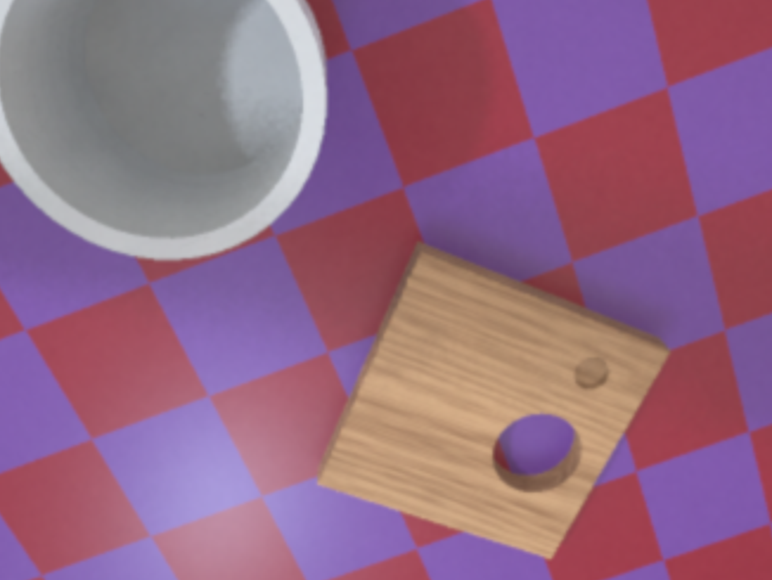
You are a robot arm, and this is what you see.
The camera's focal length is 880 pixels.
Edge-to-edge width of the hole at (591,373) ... 1.2 centimetres
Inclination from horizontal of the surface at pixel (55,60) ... 87°
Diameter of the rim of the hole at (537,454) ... 3.1 centimetres
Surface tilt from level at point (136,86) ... 0°
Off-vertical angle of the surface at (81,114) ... 4°
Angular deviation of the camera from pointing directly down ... 20°
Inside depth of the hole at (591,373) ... 0.4 centimetres
